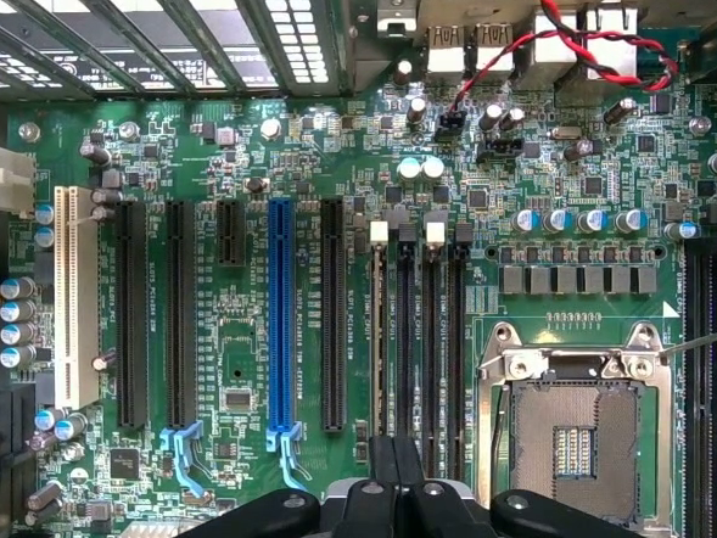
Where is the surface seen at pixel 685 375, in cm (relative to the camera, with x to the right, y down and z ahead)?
(13.1, 4.3, 19.0)

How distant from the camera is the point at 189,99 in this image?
19.9cm

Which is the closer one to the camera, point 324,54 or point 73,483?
point 324,54

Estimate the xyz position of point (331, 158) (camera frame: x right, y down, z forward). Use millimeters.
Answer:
(-11, -45, 195)

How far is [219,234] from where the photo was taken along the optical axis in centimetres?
18.7

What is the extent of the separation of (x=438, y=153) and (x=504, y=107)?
1.27 inches

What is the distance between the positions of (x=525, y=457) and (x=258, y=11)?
7.24 inches

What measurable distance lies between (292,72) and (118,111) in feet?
0.260

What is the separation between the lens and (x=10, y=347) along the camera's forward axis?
7.59 inches

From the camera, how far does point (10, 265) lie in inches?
7.77

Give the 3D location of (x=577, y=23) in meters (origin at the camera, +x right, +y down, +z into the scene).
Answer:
(0.077, -0.086, 0.166)

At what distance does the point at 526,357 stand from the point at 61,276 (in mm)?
183

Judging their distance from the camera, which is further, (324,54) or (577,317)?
(577,317)

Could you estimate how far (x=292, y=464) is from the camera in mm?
182

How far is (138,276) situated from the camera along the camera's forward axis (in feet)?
0.635

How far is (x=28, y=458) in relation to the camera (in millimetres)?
191

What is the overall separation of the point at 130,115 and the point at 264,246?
7.8 centimetres

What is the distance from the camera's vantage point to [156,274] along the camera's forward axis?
19.6 cm

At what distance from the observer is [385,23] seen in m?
0.166
